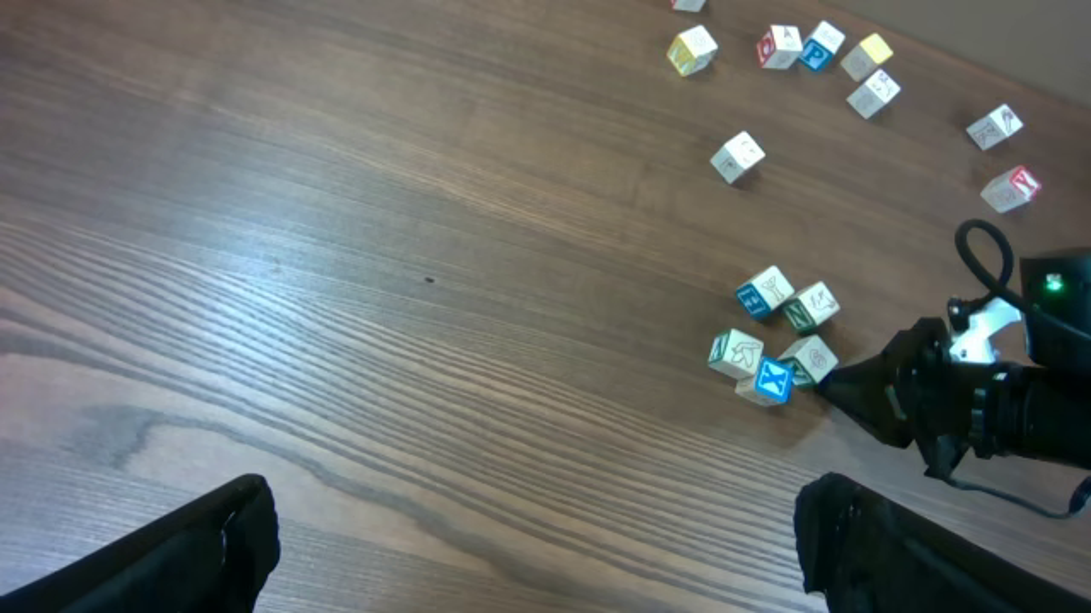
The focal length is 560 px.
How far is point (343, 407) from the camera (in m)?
0.41
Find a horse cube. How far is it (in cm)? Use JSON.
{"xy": [694, 48], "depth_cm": 52.3}
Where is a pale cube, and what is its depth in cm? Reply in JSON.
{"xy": [994, 128], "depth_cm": 57.9}
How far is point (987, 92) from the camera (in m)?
0.62
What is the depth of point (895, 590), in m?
0.07
